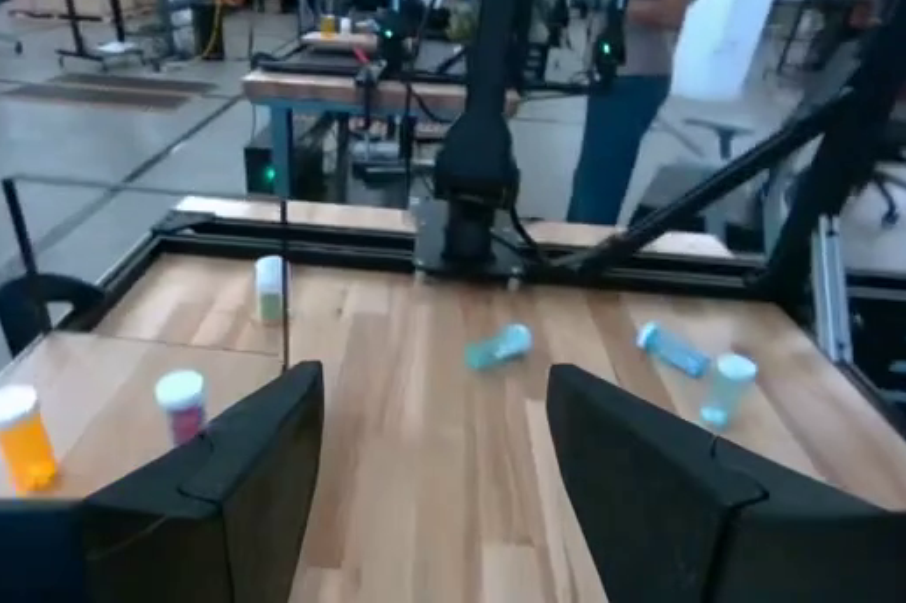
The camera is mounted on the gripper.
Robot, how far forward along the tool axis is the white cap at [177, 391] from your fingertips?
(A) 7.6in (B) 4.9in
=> (A)
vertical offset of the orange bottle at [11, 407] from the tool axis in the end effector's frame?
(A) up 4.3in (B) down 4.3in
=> (B)
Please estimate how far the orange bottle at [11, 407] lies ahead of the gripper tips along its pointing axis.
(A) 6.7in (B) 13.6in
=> (A)
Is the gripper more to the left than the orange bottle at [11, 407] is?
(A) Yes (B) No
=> (B)
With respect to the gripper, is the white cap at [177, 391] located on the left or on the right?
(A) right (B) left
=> (B)
